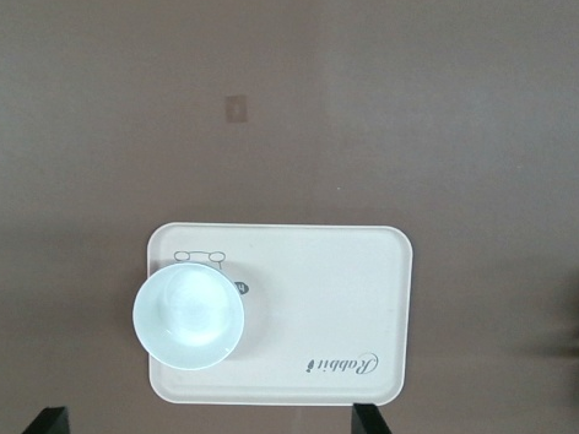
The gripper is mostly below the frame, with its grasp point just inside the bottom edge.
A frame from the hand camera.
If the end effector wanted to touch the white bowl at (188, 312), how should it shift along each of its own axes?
Left 54 mm, then down 62 mm, then forward 384 mm.
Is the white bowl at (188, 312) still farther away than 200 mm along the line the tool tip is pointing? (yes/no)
Yes.
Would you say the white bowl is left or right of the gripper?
Left.
